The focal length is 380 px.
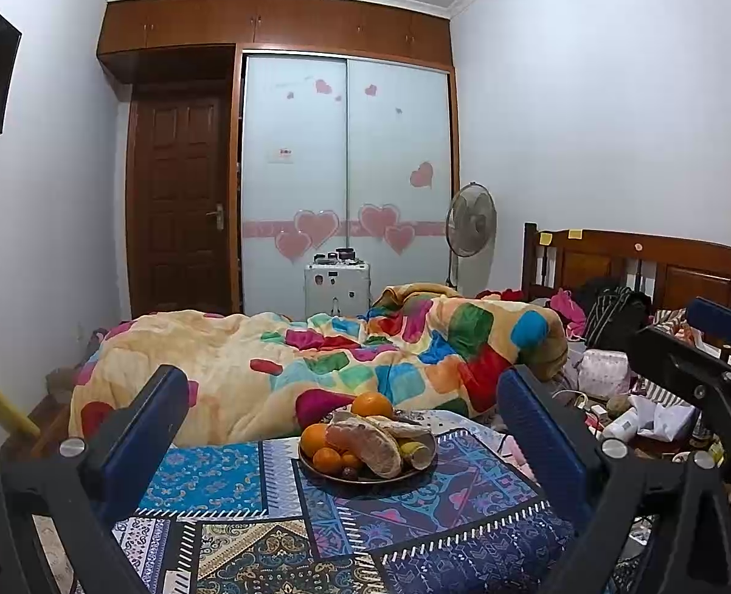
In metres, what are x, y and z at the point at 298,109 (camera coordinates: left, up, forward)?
(0.422, 1.204, 2.167)

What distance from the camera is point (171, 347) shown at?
0.858 m

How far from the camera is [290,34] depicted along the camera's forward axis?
1.989m

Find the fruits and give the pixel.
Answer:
(365,442)

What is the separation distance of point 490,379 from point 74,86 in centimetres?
252.6

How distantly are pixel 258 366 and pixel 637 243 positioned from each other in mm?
1446

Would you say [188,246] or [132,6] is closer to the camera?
[132,6]

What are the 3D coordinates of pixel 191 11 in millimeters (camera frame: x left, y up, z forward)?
(1144, 1881, 1745)

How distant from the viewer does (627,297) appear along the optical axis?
43.52 inches

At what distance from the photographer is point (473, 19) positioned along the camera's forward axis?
6.599 feet

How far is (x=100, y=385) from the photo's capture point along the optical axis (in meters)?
0.700

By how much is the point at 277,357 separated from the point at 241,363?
13.4cm

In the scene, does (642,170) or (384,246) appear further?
(384,246)

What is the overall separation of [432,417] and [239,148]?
6.815 ft

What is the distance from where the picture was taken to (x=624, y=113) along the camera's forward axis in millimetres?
1156

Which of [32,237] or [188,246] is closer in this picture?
[32,237]

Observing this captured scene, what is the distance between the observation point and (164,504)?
366 millimetres

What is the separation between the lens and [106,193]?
2223 mm
